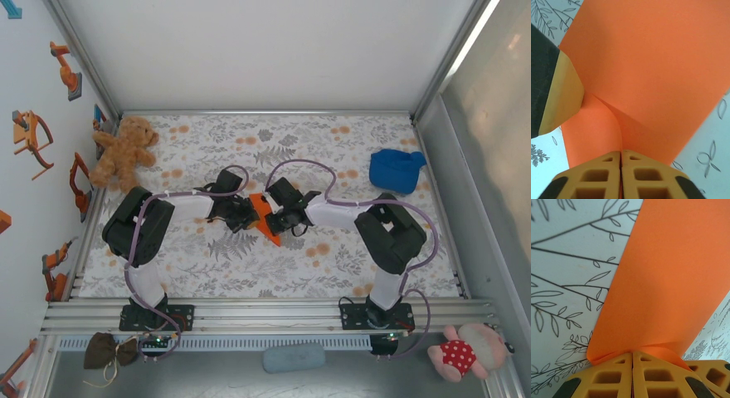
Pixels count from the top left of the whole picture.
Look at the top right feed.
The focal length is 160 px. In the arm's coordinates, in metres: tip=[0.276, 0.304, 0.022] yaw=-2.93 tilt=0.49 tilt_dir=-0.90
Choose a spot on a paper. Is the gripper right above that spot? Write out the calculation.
Paper: pixel (665, 70)
Spot straight below the gripper: (623, 154)
Gap right in the image ≈ 0.025 m
Gap up in the image ≈ 0.050 m
Image right, in the arm's axes = (cos(yaw), sin(yaw)) = (cos(-2.93), sin(-2.93)) = (-0.978, -0.210)
Image up, in the arm's axes = (-sin(yaw), cos(yaw)) = (0.210, -0.978)
Move = gap right * image right + gap up * image up = 0.025 * (-0.978, -0.210) + 0.050 * (0.210, -0.978) = (-0.014, -0.054) m
Goal = tip + move = (0.276, 0.304) + (-0.014, -0.054) = (0.262, 0.250) m
Distance to move = sqrt((-0.014)^2 + (-0.054)^2) = 0.056 m
Lined up (within 0.02 m)? 0.056 >= 0.02, so no
